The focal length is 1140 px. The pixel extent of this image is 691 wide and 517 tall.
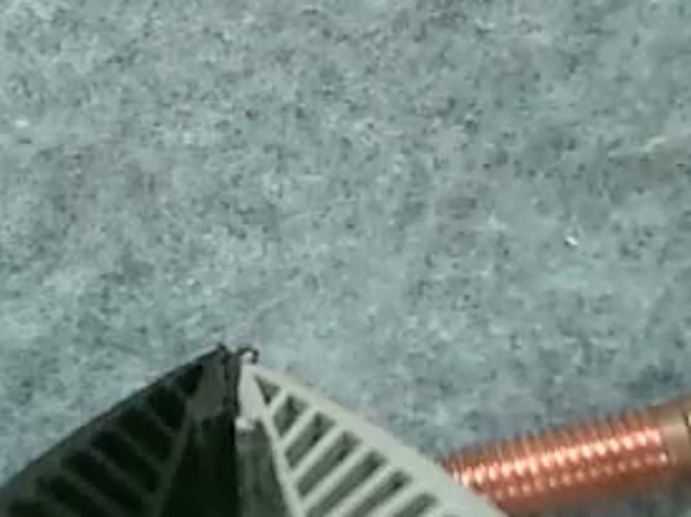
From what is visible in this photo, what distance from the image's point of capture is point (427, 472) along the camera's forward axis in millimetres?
105

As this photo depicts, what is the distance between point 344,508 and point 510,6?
66mm

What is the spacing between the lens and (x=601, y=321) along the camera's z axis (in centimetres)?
13.3

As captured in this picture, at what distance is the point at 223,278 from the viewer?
0.139m

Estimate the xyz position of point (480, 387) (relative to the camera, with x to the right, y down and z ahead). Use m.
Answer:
(0.016, 0.015, 0.134)

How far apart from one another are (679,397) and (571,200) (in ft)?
0.083

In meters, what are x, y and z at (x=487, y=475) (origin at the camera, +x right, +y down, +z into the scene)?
(0.015, 0.024, 0.126)

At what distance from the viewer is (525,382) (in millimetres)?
134

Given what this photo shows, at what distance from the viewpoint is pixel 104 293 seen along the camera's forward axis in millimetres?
140

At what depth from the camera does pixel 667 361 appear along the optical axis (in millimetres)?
132

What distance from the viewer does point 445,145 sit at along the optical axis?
136 millimetres

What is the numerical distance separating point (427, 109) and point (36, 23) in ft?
0.168

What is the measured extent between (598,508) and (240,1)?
7.4cm

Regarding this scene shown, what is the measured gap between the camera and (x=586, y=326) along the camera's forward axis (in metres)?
0.133

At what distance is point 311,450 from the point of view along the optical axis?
0.110m

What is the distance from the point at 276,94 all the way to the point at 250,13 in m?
0.011

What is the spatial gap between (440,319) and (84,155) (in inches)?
1.92

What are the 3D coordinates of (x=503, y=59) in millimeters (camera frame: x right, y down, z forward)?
(19, -24, 136)
